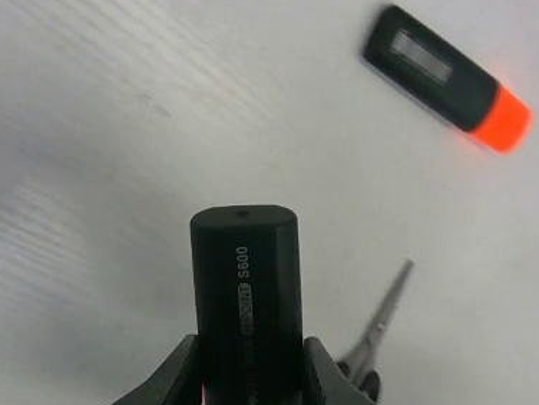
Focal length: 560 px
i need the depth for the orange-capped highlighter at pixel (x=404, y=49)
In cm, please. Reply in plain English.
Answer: Measured from the camera, the orange-capped highlighter at pixel (x=404, y=49) is 22.8 cm away.
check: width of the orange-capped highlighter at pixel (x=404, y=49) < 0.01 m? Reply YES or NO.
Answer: NO
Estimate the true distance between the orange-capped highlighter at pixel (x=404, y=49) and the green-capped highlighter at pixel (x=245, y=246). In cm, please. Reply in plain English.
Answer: The orange-capped highlighter at pixel (x=404, y=49) and the green-capped highlighter at pixel (x=245, y=246) are 14.4 cm apart.
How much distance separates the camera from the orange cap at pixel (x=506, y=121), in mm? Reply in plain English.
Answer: From the lens, the orange cap at pixel (x=506, y=121) is about 272 mm away.
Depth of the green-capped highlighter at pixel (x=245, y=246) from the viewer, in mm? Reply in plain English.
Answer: The green-capped highlighter at pixel (x=245, y=246) sits 130 mm from the camera.
